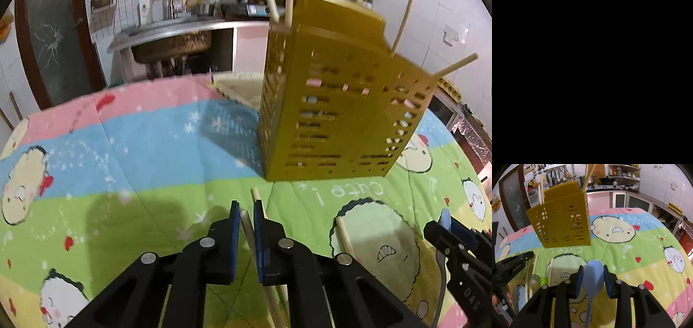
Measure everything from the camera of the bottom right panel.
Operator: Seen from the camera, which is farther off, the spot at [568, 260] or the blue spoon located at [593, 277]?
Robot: spot at [568, 260]
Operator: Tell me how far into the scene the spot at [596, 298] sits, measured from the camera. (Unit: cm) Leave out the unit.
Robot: 11.4
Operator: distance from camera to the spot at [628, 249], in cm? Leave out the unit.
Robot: 17.1
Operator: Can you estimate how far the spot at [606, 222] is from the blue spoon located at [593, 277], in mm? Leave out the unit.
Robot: 209
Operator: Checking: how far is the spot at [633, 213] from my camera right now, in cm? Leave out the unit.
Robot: 29.7
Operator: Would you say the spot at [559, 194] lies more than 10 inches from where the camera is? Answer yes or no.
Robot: No.
